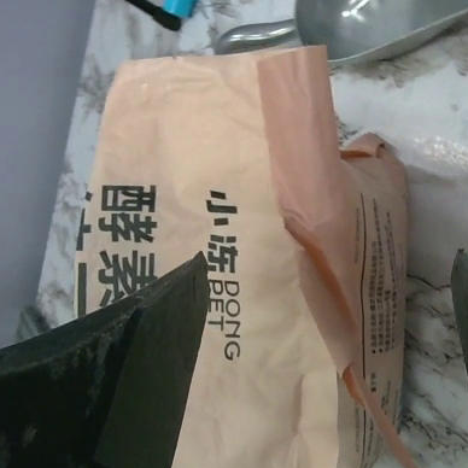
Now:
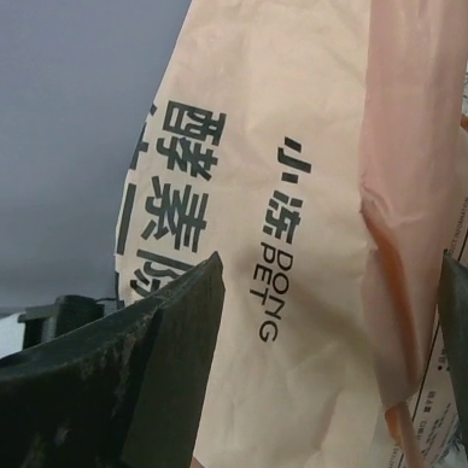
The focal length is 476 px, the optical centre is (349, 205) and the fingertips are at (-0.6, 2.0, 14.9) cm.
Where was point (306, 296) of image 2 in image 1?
[256, 310]
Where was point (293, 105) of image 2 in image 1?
[211, 165]
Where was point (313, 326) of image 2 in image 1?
[268, 332]
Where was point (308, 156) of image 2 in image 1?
[232, 200]
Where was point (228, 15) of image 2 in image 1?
[140, 108]
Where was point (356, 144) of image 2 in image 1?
[269, 180]
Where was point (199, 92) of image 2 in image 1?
[128, 173]
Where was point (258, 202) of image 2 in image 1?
[199, 247]
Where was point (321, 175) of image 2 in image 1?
[246, 212]
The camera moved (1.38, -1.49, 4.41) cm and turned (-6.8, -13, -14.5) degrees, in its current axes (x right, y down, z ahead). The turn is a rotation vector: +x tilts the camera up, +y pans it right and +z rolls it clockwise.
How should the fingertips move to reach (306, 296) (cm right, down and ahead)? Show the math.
In image 1: (256, 310)
Lens distortion: small
Corrected for the turn = (256, 310) rotated by (6.8, 13, 14.5) degrees = (349, 239)
Disparity in y = 239 − 296 = -57 px
Pixels from centre = 239 − 205 = 34 px
Depth = (focal length × move down − pixels from centre × move ahead) ÷ disparity = (476 × (-1.49) − 34 × 4.41) ÷ (-57) = (-709.24 − 149.94) ÷ (-57) = -859.18 ÷ (-57) = 15.1 cm
Right of the camera = (x − centre x) × depth ÷ focal length = (306 − 349) × 15.1 ÷ 476 = -1.4 cm
Down from the camera = (y − centre y) × depth ÷ focal length = (296 − 205) × 15.1 ÷ 476 = 2.9 cm
From the fingertips = (right, down, depth) − fingertips = (-1.4, 2.9, 15.1) − (-0.6, 2.0, 14.9) = (-0.8, 0.9, 0.2) cm
Between the fingers? yes
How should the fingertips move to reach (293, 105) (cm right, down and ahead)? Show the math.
In image 1: (211, 165)
Lens distortion: small
Corrected for the turn = (211, 165) rotated by (6.8, 13, 14.5) degrees = (341, 91)
Disparity in x = 341 − 293 = 48 px
Pixels from centre = 341 − 349 = -8 px
Depth = (focal length × move right − pixels from centre × move ahead) ÷ disparity = (476 × 1.38 − (-8) × 4.41) ÷ 48 = (656.88 − (-35.28)) ÷ 48 = 692.16 ÷ 48 = 14.4 cm
Right of the camera = (x − centre x) × depth ÷ focal length = (293 − 349) × 14.4 ÷ 476 = -1.7 cm
Down from the camera = (y − centre y) × depth ÷ focal length = (105 − 205) × 14.4 ÷ 476 = -3.0 cm
From the fingertips = (right, down, depth) − fingertips = (-1.7, -3.0, 14.4) − (-0.6, 2.0, 14.9) = (-1.1, -5.0, -0.5) cm
Between the fingers? no
